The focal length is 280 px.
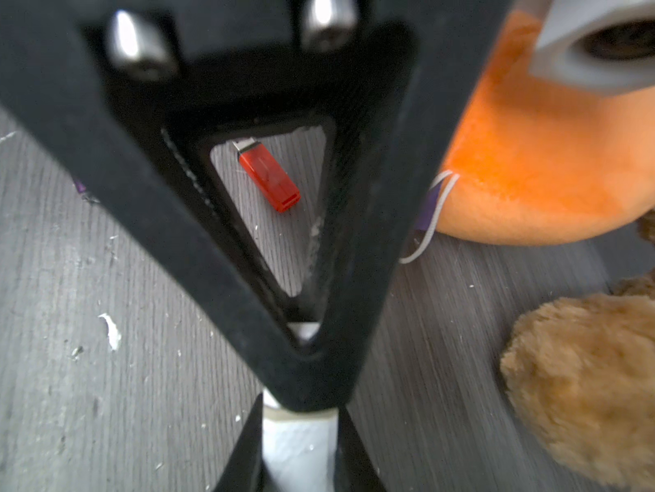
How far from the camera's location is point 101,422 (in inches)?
3.94

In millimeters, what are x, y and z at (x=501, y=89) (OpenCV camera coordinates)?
(67, -57, 115)

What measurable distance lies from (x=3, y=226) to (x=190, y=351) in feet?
0.331

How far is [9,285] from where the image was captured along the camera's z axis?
0.344 ft

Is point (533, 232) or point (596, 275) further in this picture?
point (596, 275)

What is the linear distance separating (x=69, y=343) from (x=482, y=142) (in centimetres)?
18.6

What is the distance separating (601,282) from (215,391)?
26.6 centimetres

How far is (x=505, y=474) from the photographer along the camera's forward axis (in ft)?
0.475

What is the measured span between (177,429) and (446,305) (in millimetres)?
149

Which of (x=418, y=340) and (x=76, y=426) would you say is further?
(x=418, y=340)

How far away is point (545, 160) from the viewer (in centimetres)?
11.0

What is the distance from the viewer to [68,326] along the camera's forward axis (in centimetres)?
10.7

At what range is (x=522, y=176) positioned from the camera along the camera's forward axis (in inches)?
4.46

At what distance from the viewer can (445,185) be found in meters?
0.127

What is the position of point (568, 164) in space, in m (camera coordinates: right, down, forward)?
(0.087, -0.028, 0.109)

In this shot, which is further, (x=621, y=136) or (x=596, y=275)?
(x=596, y=275)

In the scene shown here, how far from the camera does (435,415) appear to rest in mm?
144

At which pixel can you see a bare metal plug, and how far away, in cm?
(269, 177), 15.2 cm
